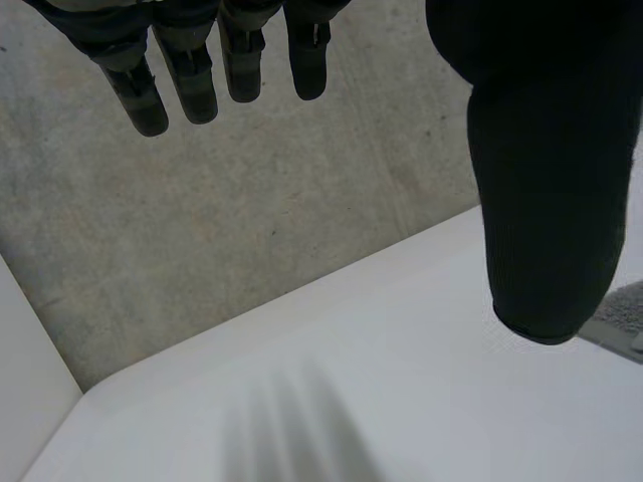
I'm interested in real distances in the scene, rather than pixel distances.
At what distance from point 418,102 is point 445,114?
0.05m

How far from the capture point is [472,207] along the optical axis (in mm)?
709

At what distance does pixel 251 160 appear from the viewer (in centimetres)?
60.9

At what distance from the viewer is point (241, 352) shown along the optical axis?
50.5 cm

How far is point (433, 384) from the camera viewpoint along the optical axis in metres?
0.32

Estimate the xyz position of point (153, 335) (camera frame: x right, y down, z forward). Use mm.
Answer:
(-262, 142, 609)

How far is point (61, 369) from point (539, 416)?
595mm

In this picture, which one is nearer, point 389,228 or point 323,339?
point 323,339

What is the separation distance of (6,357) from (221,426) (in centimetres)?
29.3

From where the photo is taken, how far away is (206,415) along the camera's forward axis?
0.40 metres

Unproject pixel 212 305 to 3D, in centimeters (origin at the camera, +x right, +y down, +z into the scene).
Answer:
(-17.4, 9.7, 62.5)

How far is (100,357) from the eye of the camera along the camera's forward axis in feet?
1.95

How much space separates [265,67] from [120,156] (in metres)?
0.25

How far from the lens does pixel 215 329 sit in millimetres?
614

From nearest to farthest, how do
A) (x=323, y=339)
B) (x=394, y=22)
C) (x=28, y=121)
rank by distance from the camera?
(x=323, y=339)
(x=28, y=121)
(x=394, y=22)

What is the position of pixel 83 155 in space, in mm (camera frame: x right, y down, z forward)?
(-338, -127, 554)

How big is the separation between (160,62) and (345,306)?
1.418 ft

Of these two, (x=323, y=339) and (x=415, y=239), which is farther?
(x=415, y=239)

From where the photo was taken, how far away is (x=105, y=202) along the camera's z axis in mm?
569

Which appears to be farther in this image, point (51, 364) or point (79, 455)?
point (51, 364)

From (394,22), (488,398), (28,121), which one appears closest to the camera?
(488,398)

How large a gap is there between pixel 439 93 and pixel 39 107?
23.79 inches

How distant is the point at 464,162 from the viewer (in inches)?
27.37
